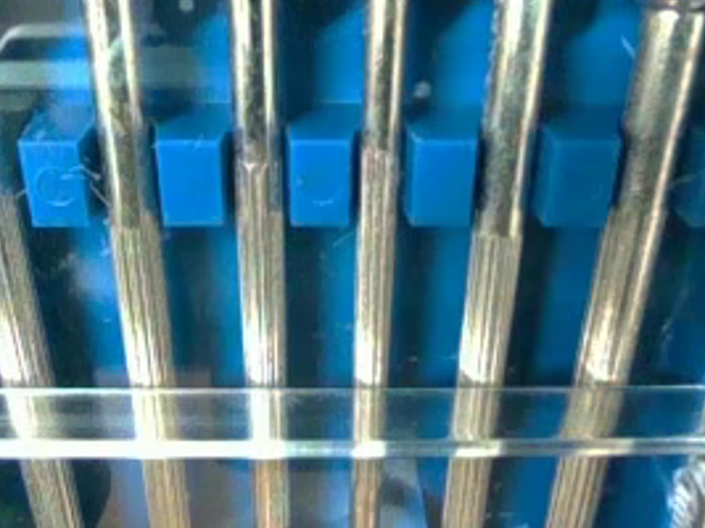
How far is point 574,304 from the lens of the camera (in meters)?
0.07

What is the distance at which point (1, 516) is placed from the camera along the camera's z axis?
7.3 centimetres

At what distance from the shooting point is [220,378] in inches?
2.95

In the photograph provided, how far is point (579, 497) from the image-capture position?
0.252ft
